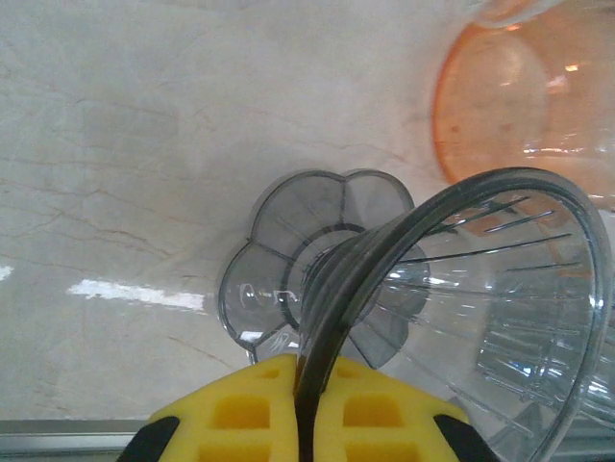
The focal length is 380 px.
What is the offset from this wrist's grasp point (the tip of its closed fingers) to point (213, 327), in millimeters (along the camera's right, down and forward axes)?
(-42, 9, 82)

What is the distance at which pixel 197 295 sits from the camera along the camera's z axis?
168mm

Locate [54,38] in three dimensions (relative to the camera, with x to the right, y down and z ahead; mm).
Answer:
(-84, -66, 127)

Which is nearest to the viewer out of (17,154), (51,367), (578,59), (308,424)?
(308,424)

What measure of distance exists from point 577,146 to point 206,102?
23.8 cm

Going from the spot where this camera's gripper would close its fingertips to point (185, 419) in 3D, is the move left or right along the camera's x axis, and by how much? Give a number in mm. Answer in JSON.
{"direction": "left", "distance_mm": 20}

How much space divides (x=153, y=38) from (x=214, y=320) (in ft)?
0.39

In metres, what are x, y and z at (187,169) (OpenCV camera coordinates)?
(-0.047, -0.025, 0.154)

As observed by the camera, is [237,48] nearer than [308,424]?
No

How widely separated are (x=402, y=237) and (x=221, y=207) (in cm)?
10.8

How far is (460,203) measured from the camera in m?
0.07

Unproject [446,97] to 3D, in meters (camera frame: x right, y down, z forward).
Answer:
(0.075, -0.070, 0.195)

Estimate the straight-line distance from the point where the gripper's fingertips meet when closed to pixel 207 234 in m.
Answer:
0.09

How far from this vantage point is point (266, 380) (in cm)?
7.5

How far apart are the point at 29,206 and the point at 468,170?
0.21 meters

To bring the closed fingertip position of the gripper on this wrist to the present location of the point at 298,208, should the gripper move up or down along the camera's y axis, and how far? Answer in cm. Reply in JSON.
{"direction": "up", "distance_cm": 4.6}

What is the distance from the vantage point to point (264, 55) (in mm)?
155

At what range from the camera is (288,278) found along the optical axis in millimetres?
169

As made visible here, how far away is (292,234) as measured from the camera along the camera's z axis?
0.17 meters

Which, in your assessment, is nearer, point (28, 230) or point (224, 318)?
point (28, 230)

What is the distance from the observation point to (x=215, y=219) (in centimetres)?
16.3

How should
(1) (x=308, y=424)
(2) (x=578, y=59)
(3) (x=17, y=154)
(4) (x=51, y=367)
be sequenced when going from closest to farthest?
(1) (x=308, y=424)
(3) (x=17, y=154)
(4) (x=51, y=367)
(2) (x=578, y=59)

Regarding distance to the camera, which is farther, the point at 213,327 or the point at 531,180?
the point at 213,327

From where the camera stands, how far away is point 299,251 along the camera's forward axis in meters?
0.17

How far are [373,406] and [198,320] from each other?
11.7cm

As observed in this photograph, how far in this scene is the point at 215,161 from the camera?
0.516 ft

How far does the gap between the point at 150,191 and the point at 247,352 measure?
0.09 m
